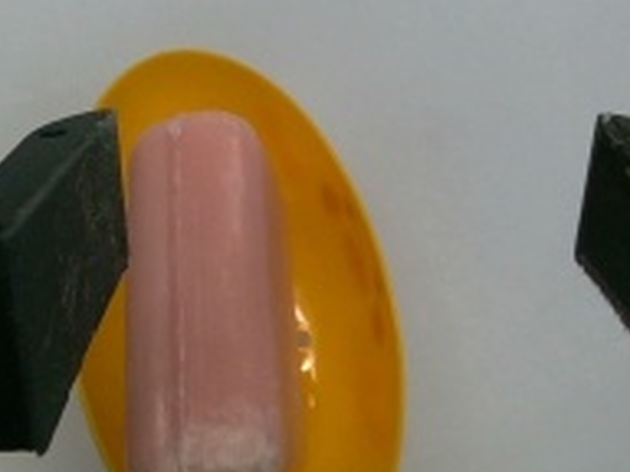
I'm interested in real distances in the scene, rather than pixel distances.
Query: Now find how far pixel x=411, y=460 is from pixel x=398, y=201.
Result: 8.0 centimetres.
Query: Find the depth of pixel x=520, y=391.
Result: 21.6 centimetres.
Query: Guess how far pixel x=398, y=201 is from the lens.
Result: 23.5 centimetres.
Query: I want to know how far pixel x=103, y=168 is from pixel x=257, y=188.
Result: 7.6 centimetres.
Query: Which of pixel x=411, y=460 and pixel x=60, y=149 is the camera farther from?
Result: Pixel x=411, y=460.
